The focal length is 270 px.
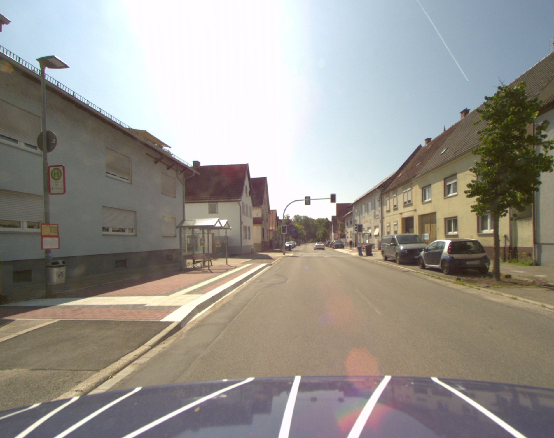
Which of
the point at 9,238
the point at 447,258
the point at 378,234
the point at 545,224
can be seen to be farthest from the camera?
the point at 378,234

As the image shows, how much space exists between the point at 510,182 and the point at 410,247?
7.40m

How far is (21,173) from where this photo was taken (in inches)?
376

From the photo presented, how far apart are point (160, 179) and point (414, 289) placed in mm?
15743

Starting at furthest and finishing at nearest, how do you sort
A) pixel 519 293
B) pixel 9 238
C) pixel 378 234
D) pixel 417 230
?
pixel 378 234, pixel 417 230, pixel 9 238, pixel 519 293

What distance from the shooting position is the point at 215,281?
10.4m

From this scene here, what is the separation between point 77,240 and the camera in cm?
1136

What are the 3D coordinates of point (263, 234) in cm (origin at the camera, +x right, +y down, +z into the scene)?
(-193, 264, 4429)

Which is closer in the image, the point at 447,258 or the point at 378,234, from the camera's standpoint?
the point at 447,258

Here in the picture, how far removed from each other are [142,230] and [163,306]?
1030 cm

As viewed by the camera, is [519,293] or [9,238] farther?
[9,238]

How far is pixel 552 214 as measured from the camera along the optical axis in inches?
419

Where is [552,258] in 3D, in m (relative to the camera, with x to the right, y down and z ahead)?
(12.06, 1.71, 10.48)

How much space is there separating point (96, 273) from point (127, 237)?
250 centimetres

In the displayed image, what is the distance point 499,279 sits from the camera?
8013 millimetres

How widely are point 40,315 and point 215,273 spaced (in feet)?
23.7

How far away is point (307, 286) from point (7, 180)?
33.2ft

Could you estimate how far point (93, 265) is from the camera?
12.0 meters

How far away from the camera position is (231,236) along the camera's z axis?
28.9 m

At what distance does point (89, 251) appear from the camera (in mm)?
11882

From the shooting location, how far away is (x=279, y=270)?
15191 millimetres

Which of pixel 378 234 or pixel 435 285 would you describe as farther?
pixel 378 234

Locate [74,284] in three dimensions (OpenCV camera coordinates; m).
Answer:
(-7.49, 2.50, 10.43)
